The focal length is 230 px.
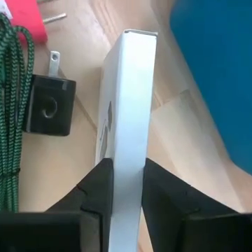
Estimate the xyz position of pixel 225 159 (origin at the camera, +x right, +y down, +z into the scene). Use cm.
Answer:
(9.8, 3.4, 23.3)

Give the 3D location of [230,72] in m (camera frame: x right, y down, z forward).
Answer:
(0.065, -0.034, 0.151)

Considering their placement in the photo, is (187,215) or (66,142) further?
(66,142)

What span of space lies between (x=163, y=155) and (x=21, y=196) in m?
0.13

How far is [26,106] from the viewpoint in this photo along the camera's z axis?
0.457ft

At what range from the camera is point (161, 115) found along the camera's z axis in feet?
0.67

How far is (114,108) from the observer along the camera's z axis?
9.6 centimetres

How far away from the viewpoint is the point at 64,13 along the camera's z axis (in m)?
0.17

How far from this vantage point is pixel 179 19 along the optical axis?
0.566ft

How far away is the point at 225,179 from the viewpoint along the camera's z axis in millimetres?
238

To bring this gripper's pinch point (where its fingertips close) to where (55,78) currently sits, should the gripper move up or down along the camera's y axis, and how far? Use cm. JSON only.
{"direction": "up", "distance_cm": 5.0}

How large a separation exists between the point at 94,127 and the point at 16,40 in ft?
0.29

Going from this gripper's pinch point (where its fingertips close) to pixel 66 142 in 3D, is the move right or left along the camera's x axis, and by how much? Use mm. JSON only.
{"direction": "left", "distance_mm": 49}

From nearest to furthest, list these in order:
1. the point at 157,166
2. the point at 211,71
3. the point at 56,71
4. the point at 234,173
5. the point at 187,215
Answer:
the point at 187,215 < the point at 157,166 < the point at 56,71 < the point at 211,71 < the point at 234,173

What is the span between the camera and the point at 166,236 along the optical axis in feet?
0.24

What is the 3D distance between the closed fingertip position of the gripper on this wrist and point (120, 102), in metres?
0.03

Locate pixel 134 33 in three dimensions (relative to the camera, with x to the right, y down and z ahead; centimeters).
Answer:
(0.3, -3.6, 9.0)

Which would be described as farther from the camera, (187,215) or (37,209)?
(37,209)

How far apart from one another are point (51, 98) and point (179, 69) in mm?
115

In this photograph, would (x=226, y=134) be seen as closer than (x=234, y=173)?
Yes

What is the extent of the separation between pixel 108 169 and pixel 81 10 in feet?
0.44

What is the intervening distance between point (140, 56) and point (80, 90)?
0.317ft

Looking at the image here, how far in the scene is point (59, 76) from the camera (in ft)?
0.56

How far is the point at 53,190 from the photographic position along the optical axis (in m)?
0.19

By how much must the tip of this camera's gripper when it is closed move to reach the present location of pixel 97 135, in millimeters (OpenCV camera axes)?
(-23, -12, 69)

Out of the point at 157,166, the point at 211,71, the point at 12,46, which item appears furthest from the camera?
the point at 211,71
